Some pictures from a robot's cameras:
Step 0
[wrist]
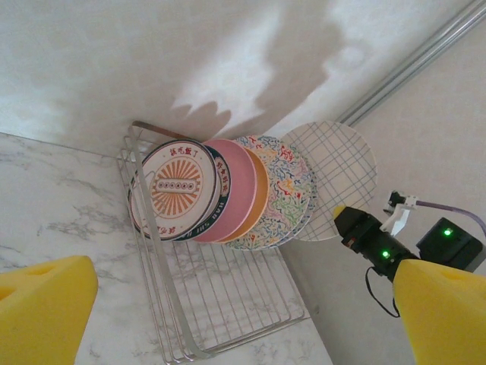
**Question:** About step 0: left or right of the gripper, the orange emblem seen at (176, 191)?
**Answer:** Left.

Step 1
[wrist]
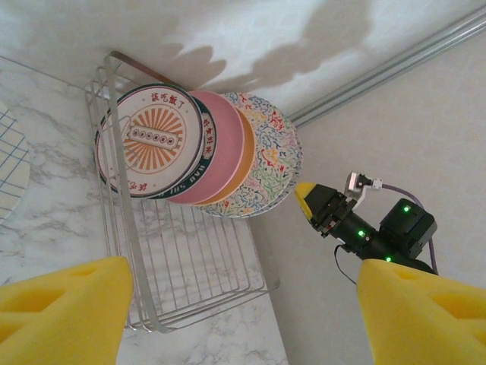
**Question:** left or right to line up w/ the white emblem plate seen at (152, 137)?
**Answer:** Left.

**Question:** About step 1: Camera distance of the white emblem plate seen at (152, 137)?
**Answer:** 450 mm.

